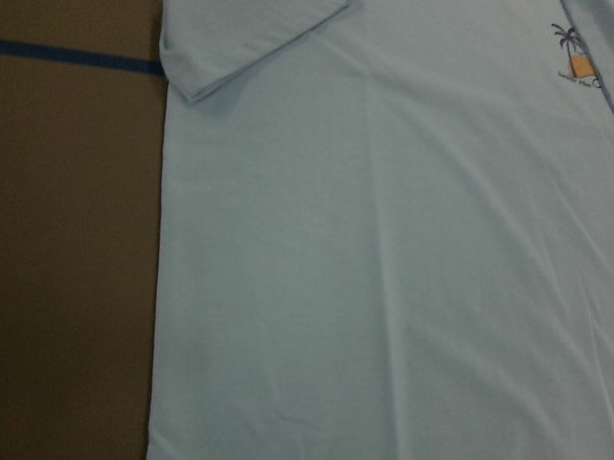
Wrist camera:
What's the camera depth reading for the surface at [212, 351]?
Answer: 25.4 centimeters
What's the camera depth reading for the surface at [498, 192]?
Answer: 35.4 centimeters
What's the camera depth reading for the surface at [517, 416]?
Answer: 30.4 centimeters
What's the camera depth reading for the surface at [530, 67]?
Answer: 41.0 centimeters
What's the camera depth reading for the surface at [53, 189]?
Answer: 25.3 centimeters
